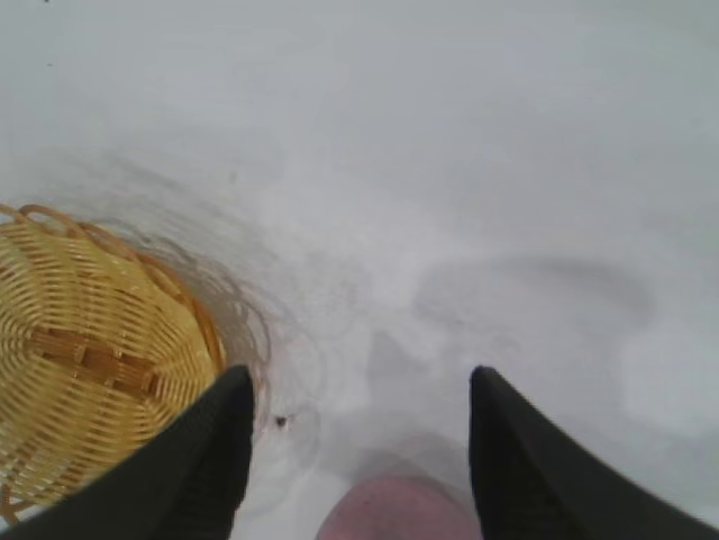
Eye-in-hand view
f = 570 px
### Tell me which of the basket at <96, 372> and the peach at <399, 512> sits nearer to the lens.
The peach sits closer.

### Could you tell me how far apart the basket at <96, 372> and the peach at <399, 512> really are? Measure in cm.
That's roughly 14.8 centimeters.

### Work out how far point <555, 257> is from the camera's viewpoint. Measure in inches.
Roughly 8.7 inches from the viewpoint.

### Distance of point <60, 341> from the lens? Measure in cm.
About 26.7 centimeters from the camera.

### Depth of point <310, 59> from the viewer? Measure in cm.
Maybe 26.3 centimeters.

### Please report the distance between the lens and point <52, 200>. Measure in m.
It's about 0.287 meters away.

